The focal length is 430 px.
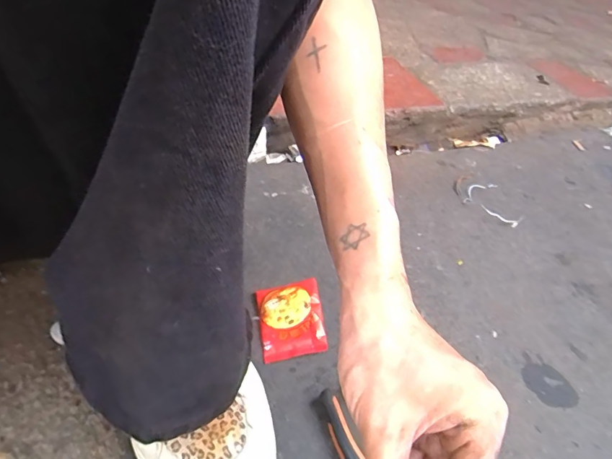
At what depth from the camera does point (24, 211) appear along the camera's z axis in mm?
327

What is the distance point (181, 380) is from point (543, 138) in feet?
3.387

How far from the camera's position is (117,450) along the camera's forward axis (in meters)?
0.382

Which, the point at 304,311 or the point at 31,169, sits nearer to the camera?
the point at 31,169

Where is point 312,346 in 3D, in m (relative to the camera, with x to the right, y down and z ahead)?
(0.007, 0.120, 0.441)

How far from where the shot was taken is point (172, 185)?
14.4cm

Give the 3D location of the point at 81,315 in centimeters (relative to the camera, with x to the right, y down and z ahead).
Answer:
(-10.9, 4.2, 21.9)

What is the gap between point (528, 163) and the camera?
2.869 ft

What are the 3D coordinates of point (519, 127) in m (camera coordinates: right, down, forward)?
(0.517, -0.247, 1.006)

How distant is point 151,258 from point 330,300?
1.143 feet

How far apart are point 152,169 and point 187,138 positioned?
0.69 inches

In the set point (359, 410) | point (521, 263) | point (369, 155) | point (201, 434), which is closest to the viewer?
point (359, 410)

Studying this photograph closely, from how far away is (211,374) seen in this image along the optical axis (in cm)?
23.0

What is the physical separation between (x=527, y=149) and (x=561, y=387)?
25.67 inches

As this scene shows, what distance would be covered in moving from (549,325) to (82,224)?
20.00 inches

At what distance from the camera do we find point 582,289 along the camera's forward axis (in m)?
0.558

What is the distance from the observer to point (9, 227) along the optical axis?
1.128 feet

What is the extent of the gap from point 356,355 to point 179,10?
6.44 inches

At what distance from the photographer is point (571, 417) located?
1.344 ft

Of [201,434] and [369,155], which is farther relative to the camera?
[201,434]

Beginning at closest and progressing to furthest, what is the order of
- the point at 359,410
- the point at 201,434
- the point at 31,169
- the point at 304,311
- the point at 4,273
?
1. the point at 359,410
2. the point at 31,169
3. the point at 201,434
4. the point at 304,311
5. the point at 4,273

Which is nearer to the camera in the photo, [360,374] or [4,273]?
[360,374]

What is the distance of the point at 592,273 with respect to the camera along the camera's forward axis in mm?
583
